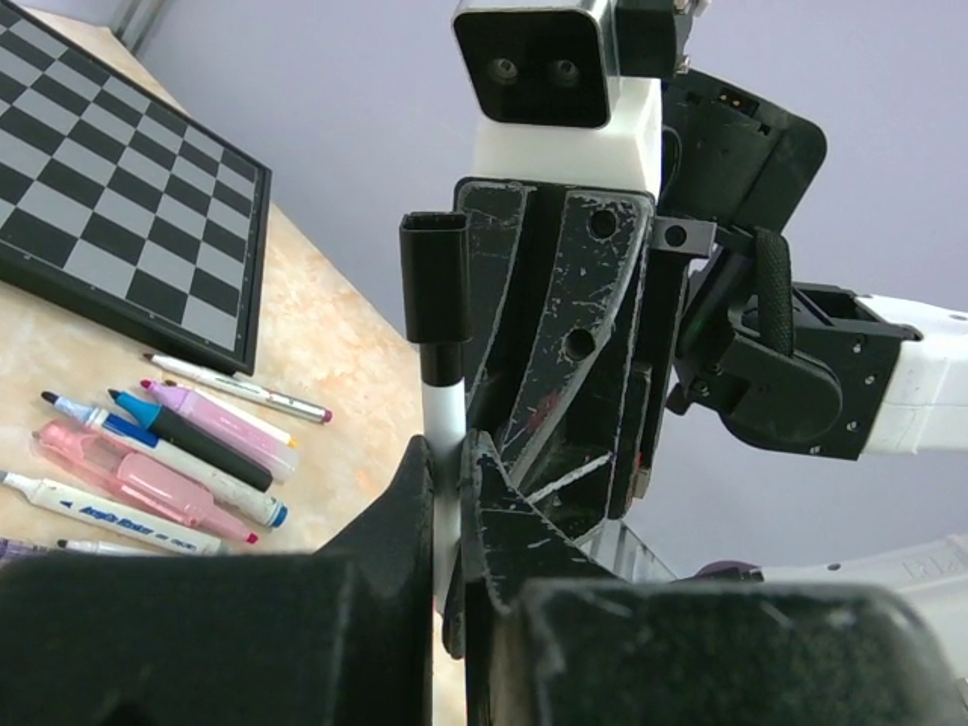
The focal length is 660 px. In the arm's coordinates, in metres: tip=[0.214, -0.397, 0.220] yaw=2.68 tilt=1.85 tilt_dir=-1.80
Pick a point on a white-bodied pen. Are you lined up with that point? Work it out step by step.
White-bodied pen: at (58, 498)
Spot straight below the gripper: below the image
Offset right in the image ~ -0.071 m
Offset up in the image ~ 0.104 m
Image right, in the arm's axes = (cos(yaw), sin(yaw)) = (cos(2.68), sin(2.68)) = (-0.895, 0.445)
Image up, in the arm's axes = (-sin(yaw), cos(yaw)) = (-0.445, -0.895)
Move = offset right * image right + offset up * image up = -0.071 * (-0.895, 0.445) + 0.104 * (-0.445, -0.895) = (0.017, -0.125) m
Target = tip + move = (0.214, -0.397) + (0.017, -0.125) = (0.231, -0.522) m
Length of the move = sqrt(0.017**2 + (-0.125)**2) = 0.126 m
Lined up (within 0.02 m)? 0.126 >= 0.02, so no
